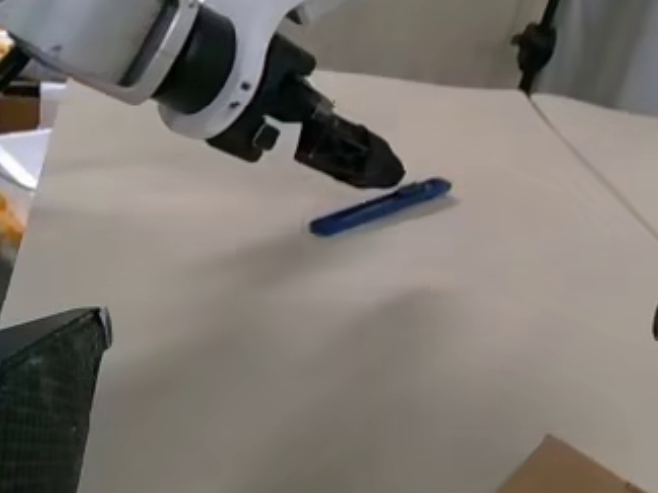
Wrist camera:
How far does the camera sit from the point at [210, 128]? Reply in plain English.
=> Measured from the camera, the point at [210, 128] is 35.9 centimeters away.
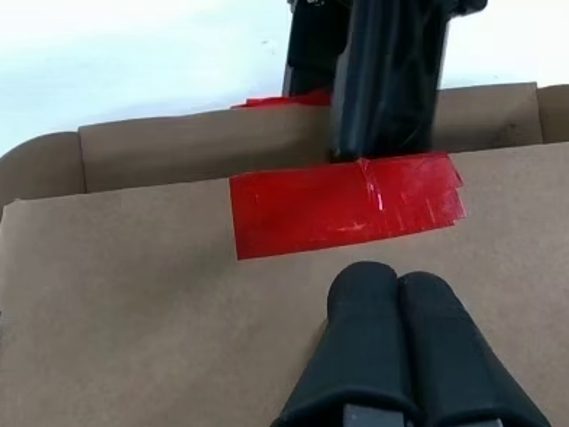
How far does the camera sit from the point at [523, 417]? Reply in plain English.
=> Measured from the camera, the point at [523, 417] is 5.8 centimeters away.
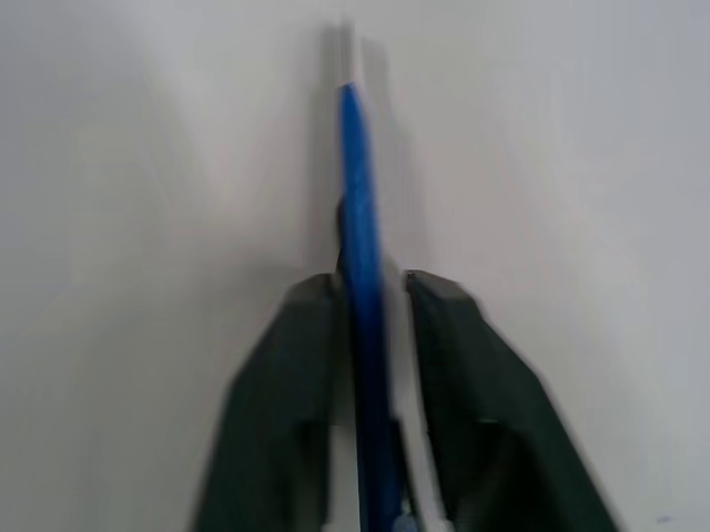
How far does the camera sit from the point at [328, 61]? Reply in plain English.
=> Measured from the camera, the point at [328, 61] is 12.6 centimeters away.
